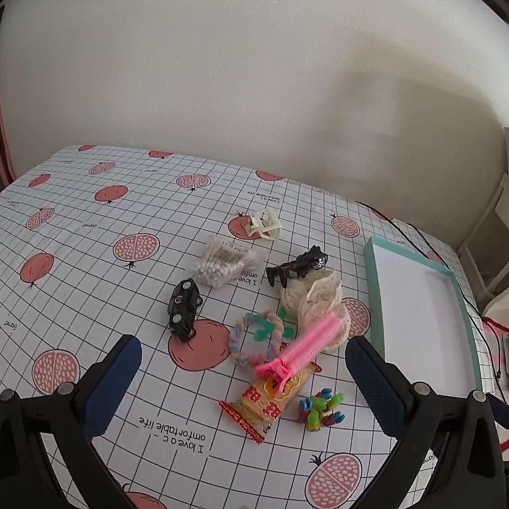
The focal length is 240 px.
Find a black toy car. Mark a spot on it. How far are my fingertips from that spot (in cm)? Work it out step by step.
Where the fingertips would meet: at (242, 331), depth ≈ 13.1 cm
Black toy car: at (185, 300), depth ≈ 25.4 cm
Ahead = object depth - fingertip depth = 25.4 - 13.1 = 12.3 cm
Right of the fingertips ≈ -6.2 cm
Down from the fingertips ≈ -0.1 cm
Total distance = sqrt(ahead^2 + right^2 + down^2) = sqrt(12.3^2 + (-6.2)^2 + (-0.1)^2) = 13.8 cm
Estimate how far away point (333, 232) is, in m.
0.42
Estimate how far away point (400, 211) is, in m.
0.56
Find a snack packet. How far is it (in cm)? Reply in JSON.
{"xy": [259, 406], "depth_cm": 19.4}
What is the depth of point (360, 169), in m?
0.53
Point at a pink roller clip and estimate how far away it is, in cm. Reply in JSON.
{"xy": [296, 355], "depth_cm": 21.1}
